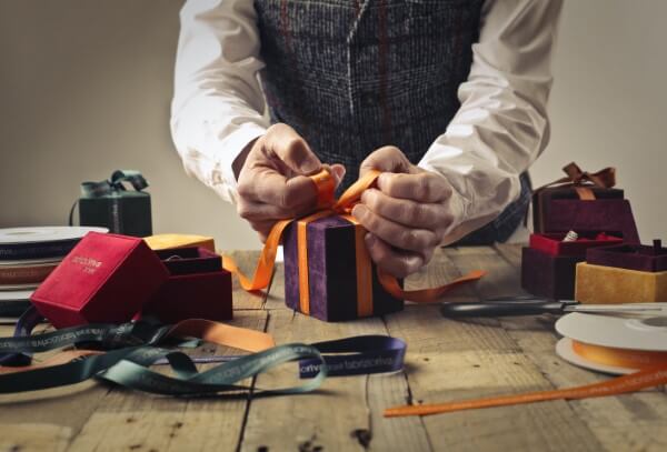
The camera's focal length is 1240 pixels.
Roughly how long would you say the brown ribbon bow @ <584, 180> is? At its longest, the brown ribbon bow @ <584, 180> measures roughly 0.08 m.
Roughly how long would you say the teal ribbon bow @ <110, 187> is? At its longest, the teal ribbon bow @ <110, 187> measures roughly 0.08 m.
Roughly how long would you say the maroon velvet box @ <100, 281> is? At its longest, the maroon velvet box @ <100, 281> measures roughly 0.11 m.
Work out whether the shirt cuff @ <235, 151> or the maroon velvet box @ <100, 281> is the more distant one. Of the two, the shirt cuff @ <235, 151> and the maroon velvet box @ <100, 281>, the farther is the shirt cuff.
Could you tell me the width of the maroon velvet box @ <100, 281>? For the maroon velvet box @ <100, 281>, the width is 0.07 m.
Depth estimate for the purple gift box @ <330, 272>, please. The camera sees the purple gift box @ <330, 272> at a depth of 1.04 m.
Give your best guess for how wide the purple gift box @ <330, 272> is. For the purple gift box @ <330, 272>, the width is 0.08 m.
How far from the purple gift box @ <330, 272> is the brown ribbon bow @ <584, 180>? The brown ribbon bow @ <584, 180> and the purple gift box @ <330, 272> sit about 0.33 m from each other.
